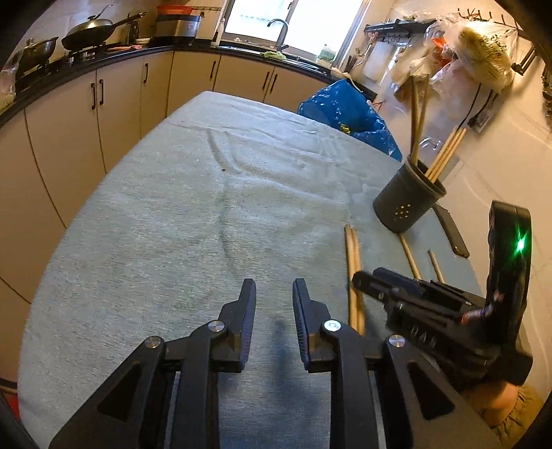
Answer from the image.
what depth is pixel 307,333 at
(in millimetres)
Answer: 79 millimetres
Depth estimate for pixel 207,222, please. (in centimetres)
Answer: 19.2 centimetres
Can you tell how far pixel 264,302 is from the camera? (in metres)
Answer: 0.161 metres
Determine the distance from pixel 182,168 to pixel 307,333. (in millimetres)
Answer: 226 millimetres
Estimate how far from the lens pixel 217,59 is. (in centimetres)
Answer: 102.2 centimetres
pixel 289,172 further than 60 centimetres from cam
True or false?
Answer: false
